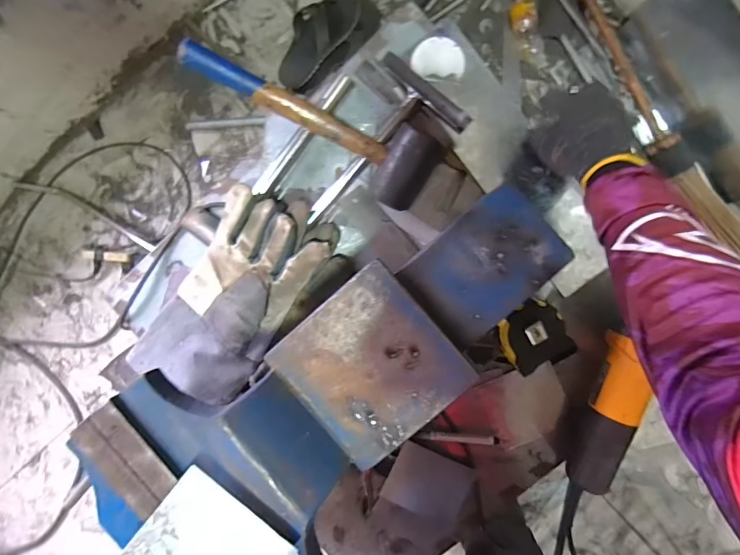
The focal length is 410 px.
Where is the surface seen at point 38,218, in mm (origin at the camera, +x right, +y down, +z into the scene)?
(-939, -168, 1162)

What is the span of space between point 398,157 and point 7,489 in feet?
5.15

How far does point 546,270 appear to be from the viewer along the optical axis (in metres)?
0.39

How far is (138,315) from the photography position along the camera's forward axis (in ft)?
2.00

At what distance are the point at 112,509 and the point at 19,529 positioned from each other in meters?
1.36

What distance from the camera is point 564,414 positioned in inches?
22.14

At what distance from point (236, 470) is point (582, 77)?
111.7 cm

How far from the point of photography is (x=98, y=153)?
1152 millimetres

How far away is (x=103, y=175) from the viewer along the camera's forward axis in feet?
3.77

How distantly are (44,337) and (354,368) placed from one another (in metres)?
1.23

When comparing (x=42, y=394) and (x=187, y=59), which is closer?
(x=187, y=59)

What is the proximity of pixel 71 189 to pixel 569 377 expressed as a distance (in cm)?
130.1

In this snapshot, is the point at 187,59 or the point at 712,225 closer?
the point at 187,59

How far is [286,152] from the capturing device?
0.56m

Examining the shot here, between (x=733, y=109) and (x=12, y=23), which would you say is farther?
(x=733, y=109)

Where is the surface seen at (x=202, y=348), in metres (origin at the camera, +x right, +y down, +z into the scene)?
(-0.231, 0.098, 0.567)

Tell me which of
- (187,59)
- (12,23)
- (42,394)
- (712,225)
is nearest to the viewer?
(187,59)

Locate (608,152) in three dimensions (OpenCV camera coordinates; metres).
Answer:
(0.233, -0.122, 0.400)

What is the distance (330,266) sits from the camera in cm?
55.2

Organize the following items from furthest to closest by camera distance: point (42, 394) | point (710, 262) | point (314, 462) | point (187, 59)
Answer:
point (42, 394) → point (187, 59) → point (314, 462) → point (710, 262)

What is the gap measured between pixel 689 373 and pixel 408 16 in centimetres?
51.8

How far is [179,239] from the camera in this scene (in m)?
0.59

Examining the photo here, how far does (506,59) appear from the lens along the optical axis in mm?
1017
